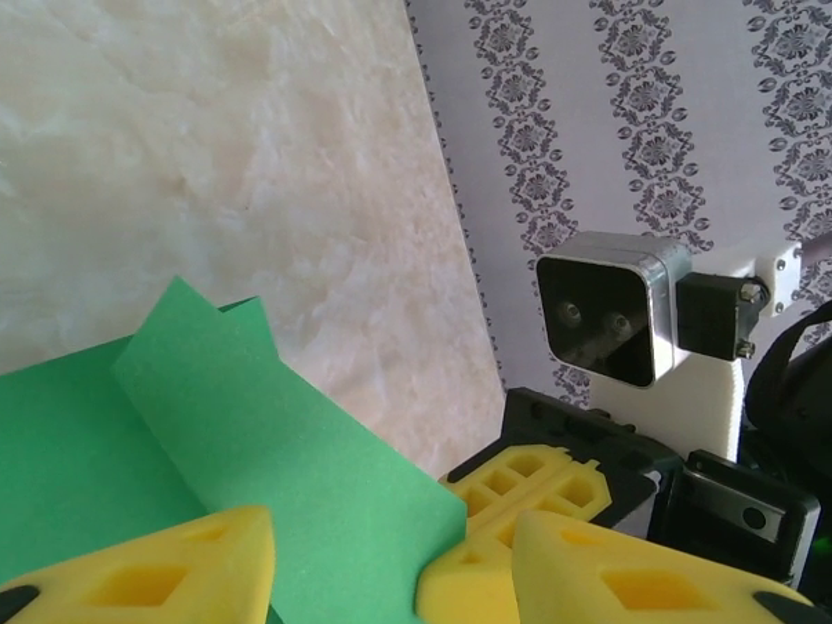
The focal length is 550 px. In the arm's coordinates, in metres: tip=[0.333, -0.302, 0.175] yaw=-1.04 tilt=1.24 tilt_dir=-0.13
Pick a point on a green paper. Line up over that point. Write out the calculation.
Green paper: pixel (247, 431)
Going straight down, the gripper lands at: (283, 535)
Error right in the image ≈ -0.014 m
Error up in the image ≈ 0.018 m
Image right, in the arm's axes = (cos(yaw), sin(yaw)) = (cos(-1.04), sin(-1.04)) = (0.506, -0.862)
Image up, in the arm's axes = (-sin(yaw), cos(yaw)) = (0.862, 0.506)
Move = error right * image right + error up * image up = -0.014 * (0.506, -0.862) + 0.018 * (0.862, 0.506) = (0.008, 0.021) m
Goal = tip + move = (0.333, -0.302) + (0.008, 0.021) = (0.341, -0.281) m
Distance to move = sqrt(0.008^2 + 0.021^2) = 0.022 m
Lined up already (within 0.02 m)? 0.022 >= 0.02, so no
